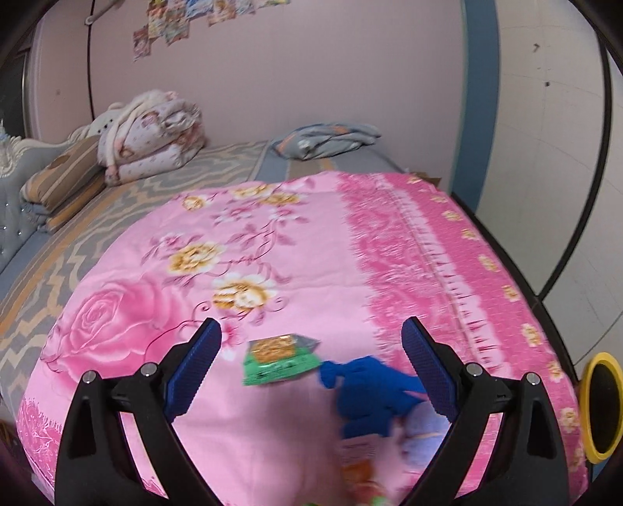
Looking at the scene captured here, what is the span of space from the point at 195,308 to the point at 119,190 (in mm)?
1227

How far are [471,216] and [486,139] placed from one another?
1.771ft

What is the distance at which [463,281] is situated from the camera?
0.337 m

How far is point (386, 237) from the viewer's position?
436mm

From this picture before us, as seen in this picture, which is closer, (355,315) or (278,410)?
(278,410)

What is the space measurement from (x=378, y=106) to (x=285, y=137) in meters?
0.719

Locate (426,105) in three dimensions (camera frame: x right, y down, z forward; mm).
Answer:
(761, -982, 1244)

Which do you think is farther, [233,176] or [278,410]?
[233,176]

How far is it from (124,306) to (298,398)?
1.015ft

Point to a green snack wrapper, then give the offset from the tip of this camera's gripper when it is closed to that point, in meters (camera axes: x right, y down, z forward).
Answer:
(279, 359), offset (-0.033, 0.072, 0.090)

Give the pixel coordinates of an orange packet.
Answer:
(358, 463)

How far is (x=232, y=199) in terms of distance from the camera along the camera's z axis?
1.992 ft

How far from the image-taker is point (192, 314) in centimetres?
30.5

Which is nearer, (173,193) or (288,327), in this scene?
(288,327)

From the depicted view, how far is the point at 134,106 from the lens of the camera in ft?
2.883

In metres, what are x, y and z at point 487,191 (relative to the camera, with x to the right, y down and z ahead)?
(1.058, -0.370, 1.136)

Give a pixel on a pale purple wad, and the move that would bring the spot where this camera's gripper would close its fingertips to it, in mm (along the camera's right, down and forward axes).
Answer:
[422,435], offset (94, 122, 13)

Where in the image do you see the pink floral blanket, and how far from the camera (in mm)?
(311, 249), 418 mm

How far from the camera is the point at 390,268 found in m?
0.369

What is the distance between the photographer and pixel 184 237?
0.463 meters

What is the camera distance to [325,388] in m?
0.228
